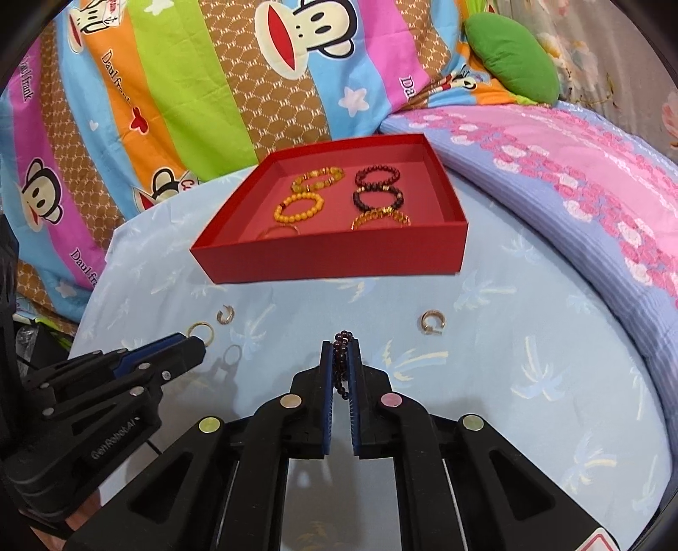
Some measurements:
For this photo, is pixel (x=472, y=87) or pixel (x=193, y=389) closer to the camera?
=> Pixel (x=193, y=389)
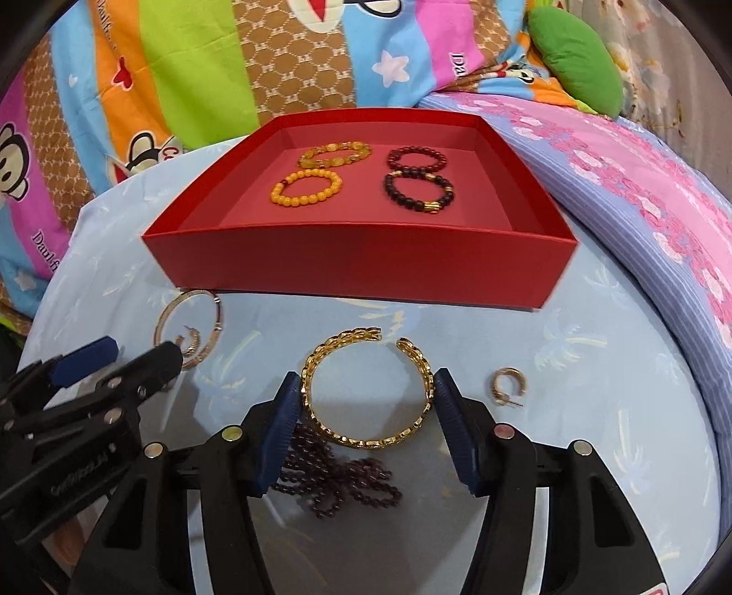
For this photo, is pixel (x=370, y=468) or pixel (x=298, y=307) closer to the camera?
=> Pixel (x=370, y=468)
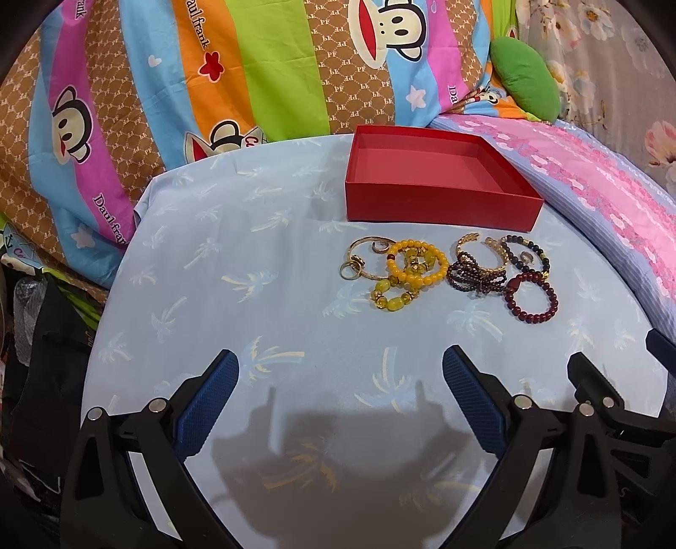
For this photo, is pixel (x=218, y=438) or pixel (x=319, y=134) closer to the camera?
=> Pixel (x=218, y=438)
